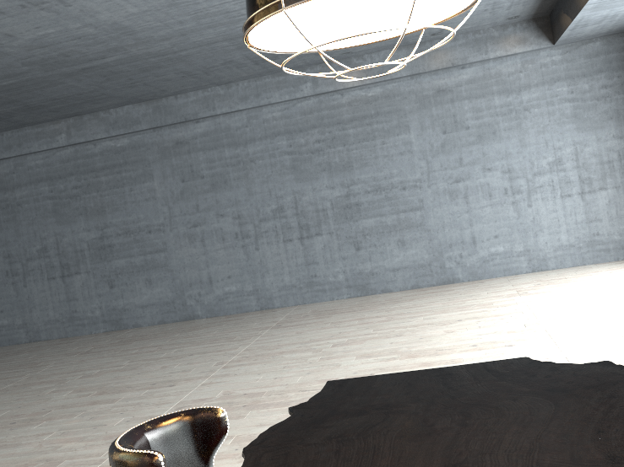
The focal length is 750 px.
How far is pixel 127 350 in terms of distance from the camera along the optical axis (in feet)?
39.0

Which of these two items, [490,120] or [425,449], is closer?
[425,449]

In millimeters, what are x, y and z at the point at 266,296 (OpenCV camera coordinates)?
(-873, 1202, 14267)

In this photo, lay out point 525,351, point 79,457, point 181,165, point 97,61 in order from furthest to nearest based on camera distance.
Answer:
point 181,165 > point 97,61 > point 525,351 > point 79,457

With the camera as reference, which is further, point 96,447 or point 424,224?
point 424,224

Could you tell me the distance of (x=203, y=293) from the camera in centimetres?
1448

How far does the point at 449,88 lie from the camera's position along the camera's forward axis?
44.2 ft

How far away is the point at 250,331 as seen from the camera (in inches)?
463

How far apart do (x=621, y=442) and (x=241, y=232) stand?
40.5 ft

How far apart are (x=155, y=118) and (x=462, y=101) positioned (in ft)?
18.7

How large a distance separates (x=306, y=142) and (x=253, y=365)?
6.02 meters

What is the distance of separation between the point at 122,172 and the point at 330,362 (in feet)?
25.6

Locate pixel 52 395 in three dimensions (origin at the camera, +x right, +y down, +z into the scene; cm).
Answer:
(-319, 200, 904)

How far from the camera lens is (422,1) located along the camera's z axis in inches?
84.3

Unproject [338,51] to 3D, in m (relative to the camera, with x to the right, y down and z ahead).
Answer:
(0.44, -3.11, 12.89)

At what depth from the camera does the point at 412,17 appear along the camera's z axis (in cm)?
217

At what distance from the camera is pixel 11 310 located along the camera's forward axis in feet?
49.9

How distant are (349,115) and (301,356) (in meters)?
6.08

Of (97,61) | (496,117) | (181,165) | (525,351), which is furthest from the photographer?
(181,165)

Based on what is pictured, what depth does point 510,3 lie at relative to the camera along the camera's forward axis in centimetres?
1163

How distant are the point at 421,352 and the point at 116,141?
8.75 metres

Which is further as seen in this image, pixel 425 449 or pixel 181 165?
pixel 181 165

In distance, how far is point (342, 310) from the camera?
12486mm
